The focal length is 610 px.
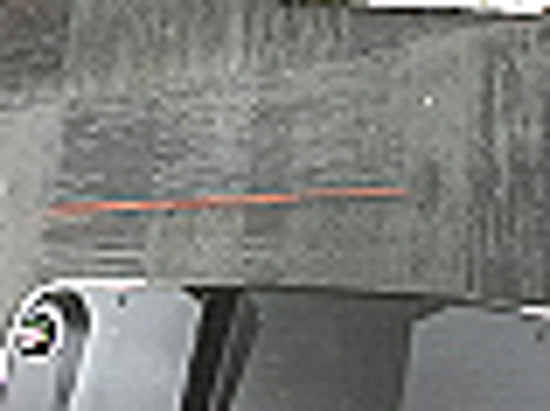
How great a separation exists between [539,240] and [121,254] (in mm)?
596

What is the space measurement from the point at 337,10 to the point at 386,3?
0.254 feet

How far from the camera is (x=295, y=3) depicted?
0.898 meters

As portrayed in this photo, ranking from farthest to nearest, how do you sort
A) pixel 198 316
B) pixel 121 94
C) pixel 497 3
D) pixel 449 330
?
1. pixel 121 94
2. pixel 497 3
3. pixel 198 316
4. pixel 449 330

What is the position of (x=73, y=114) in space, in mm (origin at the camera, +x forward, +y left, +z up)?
(1059, 341, 153)

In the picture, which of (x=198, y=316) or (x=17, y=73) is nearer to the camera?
(x=198, y=316)

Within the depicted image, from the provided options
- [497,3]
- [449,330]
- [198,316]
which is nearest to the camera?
[449,330]

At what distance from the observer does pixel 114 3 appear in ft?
3.533

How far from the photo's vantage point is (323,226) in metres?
0.791

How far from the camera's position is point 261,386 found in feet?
1.705

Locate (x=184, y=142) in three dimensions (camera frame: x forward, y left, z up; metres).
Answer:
(0.933, 0.135, 0.094)

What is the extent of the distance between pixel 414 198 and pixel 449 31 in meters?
0.221

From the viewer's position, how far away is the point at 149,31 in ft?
3.355

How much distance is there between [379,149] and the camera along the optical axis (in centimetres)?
78.0

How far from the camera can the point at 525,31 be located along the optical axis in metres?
0.726

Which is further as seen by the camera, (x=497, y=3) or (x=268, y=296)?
(x=497, y=3)

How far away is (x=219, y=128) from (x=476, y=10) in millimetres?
388

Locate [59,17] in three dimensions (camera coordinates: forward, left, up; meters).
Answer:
(1.138, 0.389, 0.339)

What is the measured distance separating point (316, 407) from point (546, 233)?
13.53 inches

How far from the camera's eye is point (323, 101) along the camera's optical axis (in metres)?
0.837

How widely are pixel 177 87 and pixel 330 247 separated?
0.375 metres

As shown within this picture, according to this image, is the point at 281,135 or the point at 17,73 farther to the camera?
the point at 17,73

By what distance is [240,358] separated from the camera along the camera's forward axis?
53.6cm
